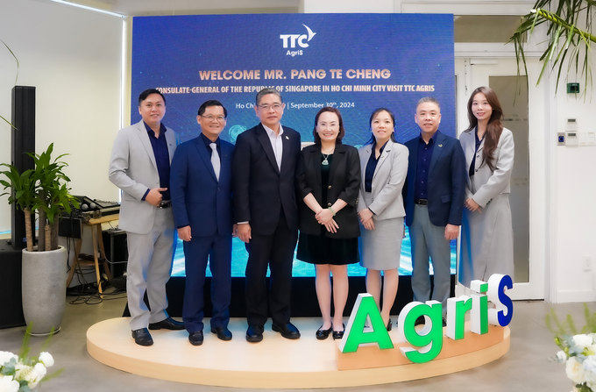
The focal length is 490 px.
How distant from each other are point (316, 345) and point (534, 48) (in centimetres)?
359

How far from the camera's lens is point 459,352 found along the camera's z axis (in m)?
3.13

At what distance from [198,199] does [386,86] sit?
1.87 metres

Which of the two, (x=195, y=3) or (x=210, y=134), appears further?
(x=195, y=3)

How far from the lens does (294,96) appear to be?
4.05m

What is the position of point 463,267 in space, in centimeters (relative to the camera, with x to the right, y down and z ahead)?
(128, 55, 375)

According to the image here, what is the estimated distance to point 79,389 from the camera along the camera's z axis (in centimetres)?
285

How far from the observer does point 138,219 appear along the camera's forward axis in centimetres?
334

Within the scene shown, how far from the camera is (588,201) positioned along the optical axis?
4.72 metres

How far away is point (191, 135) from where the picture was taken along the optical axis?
4023mm

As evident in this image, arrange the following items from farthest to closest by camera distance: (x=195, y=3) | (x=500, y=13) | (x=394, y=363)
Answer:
1. (x=195, y=3)
2. (x=500, y=13)
3. (x=394, y=363)

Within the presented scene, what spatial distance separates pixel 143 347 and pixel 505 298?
247cm

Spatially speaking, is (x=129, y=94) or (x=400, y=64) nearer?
(x=400, y=64)

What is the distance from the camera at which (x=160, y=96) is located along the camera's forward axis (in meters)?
3.46

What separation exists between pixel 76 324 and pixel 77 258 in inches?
46.7

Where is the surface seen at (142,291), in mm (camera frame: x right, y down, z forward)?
(-1094, 672, 3412)

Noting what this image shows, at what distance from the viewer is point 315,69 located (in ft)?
13.3

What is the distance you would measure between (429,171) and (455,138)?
0.34 m

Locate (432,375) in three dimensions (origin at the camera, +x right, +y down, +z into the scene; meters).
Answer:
(0.84, 1.12, 3.02)

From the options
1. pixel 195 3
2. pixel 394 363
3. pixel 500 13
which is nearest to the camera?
pixel 394 363

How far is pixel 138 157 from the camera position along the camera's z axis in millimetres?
3365

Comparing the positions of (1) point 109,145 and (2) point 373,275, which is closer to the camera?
(2) point 373,275

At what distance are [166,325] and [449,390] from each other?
203 centimetres
